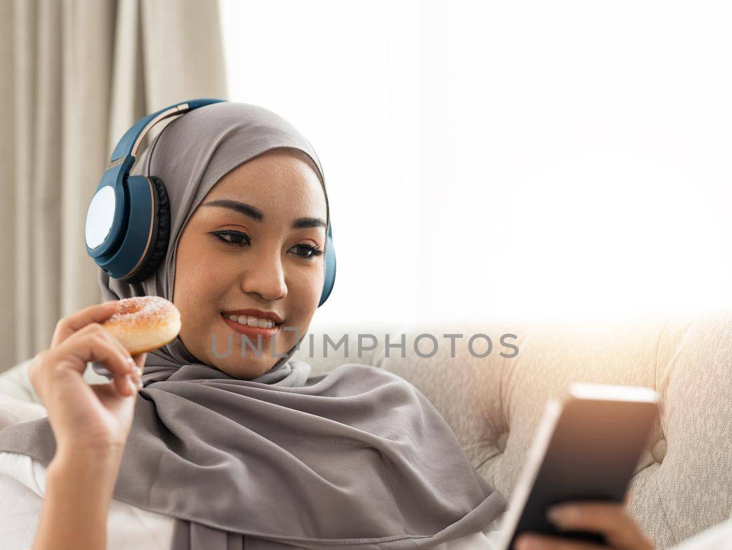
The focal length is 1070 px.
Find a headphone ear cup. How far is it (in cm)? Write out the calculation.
Pixel: (158, 233)
Opposite edges: (142, 280), (161, 180)
Size in the image = sqrt((161 - 142)^2 + (280 - 180)^2) = 102 px
Actual size ≈ 8.2 cm
Distance from the camera = focal length * actual size / size in the image = 1070 * 8.2 / 102 = 86.0 cm
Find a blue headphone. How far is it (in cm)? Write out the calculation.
Pixel: (145, 211)
Opposite edges: (96, 191), (333, 280)
Size in the image = sqrt((333 - 96)^2 + (280 - 191)^2) = 253 px
Actual size ≈ 20.3 cm
Distance from the camera = focal length * actual size / size in the image = 1070 * 20.3 / 253 = 85.9 cm
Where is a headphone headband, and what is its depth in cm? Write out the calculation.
Pixel: (149, 123)
Opposite edges: (108, 161), (217, 98)
Size in the image = sqrt((217 - 108)^2 + (161 - 98)^2) = 126 px
Actual size ≈ 10.5 cm
Distance from the camera = focal length * actual size / size in the image = 1070 * 10.5 / 126 = 89.2 cm
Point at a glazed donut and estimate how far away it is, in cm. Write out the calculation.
Pixel: (144, 323)
Opposite edges: (101, 324), (181, 319)
Size in the image = sqrt((181 - 101)^2 + (324 - 319)^2) = 80 px
Actual size ≈ 5.5 cm
Distance from the camera = focal length * actual size / size in the image = 1070 * 5.5 / 80 = 73.6 cm
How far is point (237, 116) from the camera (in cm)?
86.4
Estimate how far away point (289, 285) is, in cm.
85.8
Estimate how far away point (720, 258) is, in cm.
106.0
